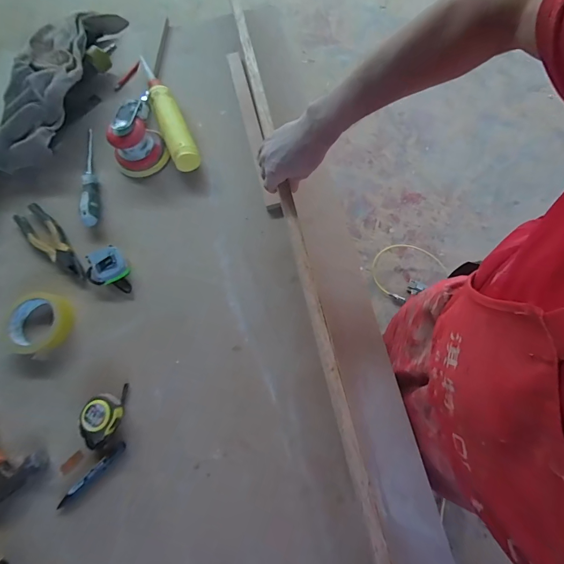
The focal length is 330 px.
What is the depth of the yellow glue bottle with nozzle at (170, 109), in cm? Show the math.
Edge pixels: (141, 56), (192, 171)
Physical size across the line of sight ≈ 26.6 cm
Apparent size = √((192 - 141)² + (171 - 56)²) = 126 px
Distance from the camera = focal length × physical size / apparent size = 330 × 26.6 / 126 = 69.7 cm
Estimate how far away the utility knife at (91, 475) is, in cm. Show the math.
Edge pixels: (125, 442), (58, 510)
Physical size across the line of sight ≈ 14.0 cm
Apparent size = √((125 - 58)² + (510 - 442)²) = 95 px
Distance from the camera = focal length × physical size / apparent size = 330 × 14.0 / 95 = 48.6 cm
